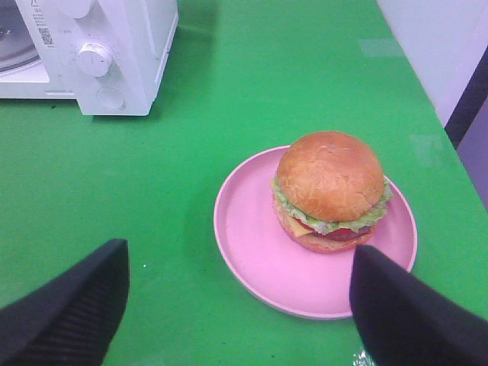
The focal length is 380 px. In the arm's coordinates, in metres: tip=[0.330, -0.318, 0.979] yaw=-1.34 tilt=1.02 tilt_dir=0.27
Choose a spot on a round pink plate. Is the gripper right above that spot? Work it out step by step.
Round pink plate: at (259, 252)
Going straight down, the gripper lands: below the picture
Error right in the picture ≈ 0.008 m
Error up in the picture ≈ 0.119 m
Picture right, in the arm's axes = (cos(yaw), sin(yaw)) = (cos(-1.34), sin(-1.34)) = (0.229, -0.973)
Picture up, in the arm's axes = (-sin(yaw), cos(yaw)) = (0.973, 0.229)
Move = error right × picture right + error up × picture up = 0.008 × (0.229, -0.973) + 0.119 × (0.973, 0.229) = (0.118, 0.019) m
New position = tip + move = (0.330, -0.318) + (0.118, 0.019) = (0.448, -0.299) m
Length of the move = √(0.118² + 0.019²) = 0.120 m
Lined up (within 0.02 m)? 0.120 ≥ 0.02, so no
